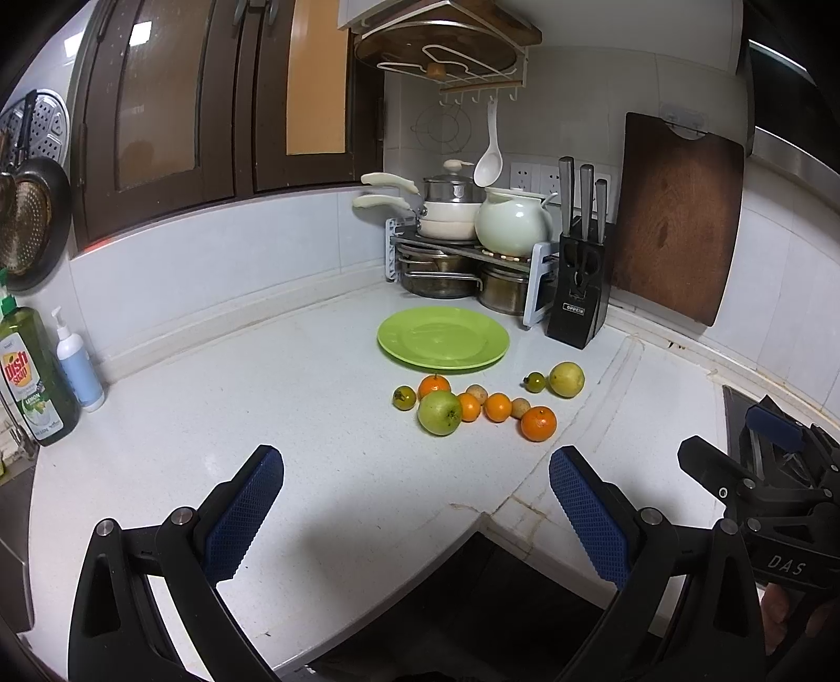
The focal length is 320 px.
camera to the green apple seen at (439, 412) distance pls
13.6 inches

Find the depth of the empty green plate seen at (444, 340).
22.0 inches

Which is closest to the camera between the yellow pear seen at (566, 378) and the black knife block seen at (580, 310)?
the yellow pear

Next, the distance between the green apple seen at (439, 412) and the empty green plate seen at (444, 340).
9.2 inches

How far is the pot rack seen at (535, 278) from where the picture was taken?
21.2 inches

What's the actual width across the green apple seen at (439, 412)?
2.0 inches

